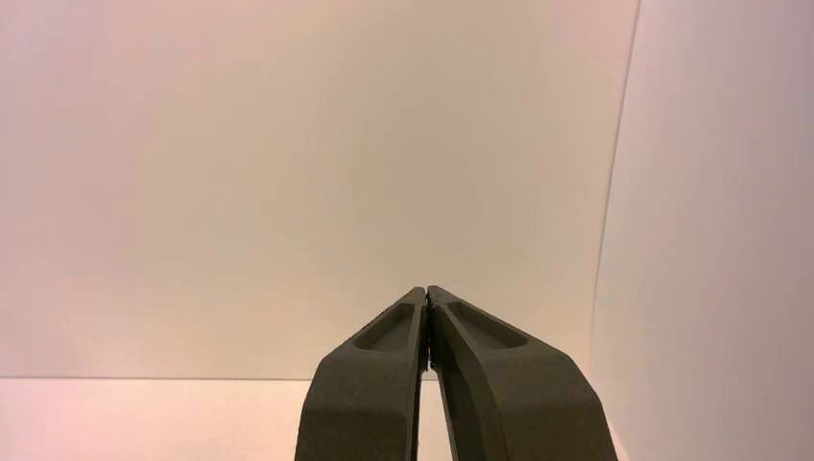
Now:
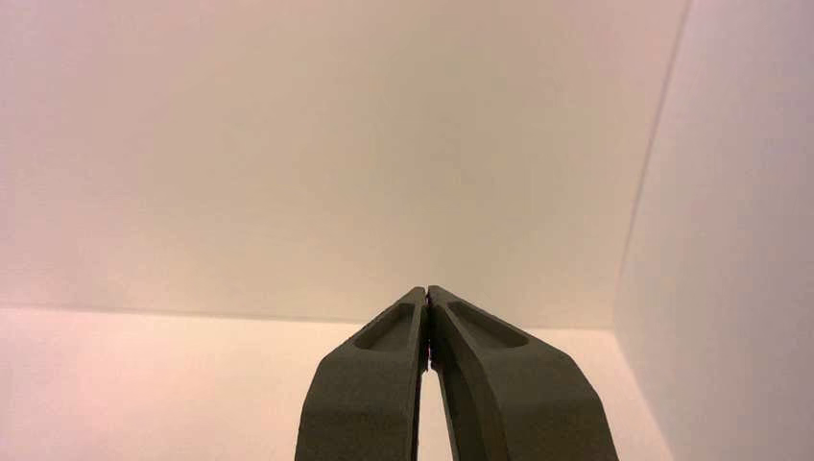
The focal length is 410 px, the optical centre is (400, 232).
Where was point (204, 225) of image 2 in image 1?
[174, 292]
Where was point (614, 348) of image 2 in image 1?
hidden
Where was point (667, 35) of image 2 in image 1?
[604, 112]
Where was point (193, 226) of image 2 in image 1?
[162, 293]
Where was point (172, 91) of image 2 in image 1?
[148, 163]
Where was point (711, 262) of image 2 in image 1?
[664, 316]
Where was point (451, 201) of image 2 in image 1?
[419, 263]
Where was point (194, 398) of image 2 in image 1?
out of view
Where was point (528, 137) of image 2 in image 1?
[488, 202]
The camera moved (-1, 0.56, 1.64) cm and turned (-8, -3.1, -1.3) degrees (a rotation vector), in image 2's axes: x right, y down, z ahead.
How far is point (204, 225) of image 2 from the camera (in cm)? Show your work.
Match in image 1: (174, 292)
Lens distortion: small
Without the rotation = (174, 292) rotated by (8, 3.1, 1.3) degrees = (203, 229)
Parallax in y = 229 − 225 = 4 px, too small to triangulate
Estimated depth ≈ 52.8 cm
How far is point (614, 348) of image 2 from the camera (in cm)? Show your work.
Match in image 1: hidden, so can't triangulate
Estimated depth ≈ 51.8 cm
